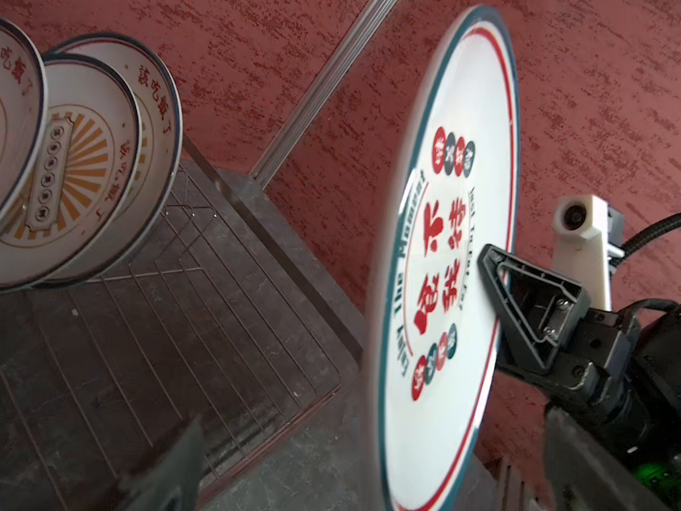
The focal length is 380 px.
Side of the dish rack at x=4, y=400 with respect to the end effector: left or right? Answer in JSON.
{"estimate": "left"}
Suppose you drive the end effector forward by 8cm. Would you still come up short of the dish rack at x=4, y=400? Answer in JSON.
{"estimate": true}
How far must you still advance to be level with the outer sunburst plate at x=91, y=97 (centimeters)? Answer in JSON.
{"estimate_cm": 25.6}
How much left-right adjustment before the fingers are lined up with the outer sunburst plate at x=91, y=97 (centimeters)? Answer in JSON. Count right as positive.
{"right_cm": -22.1}
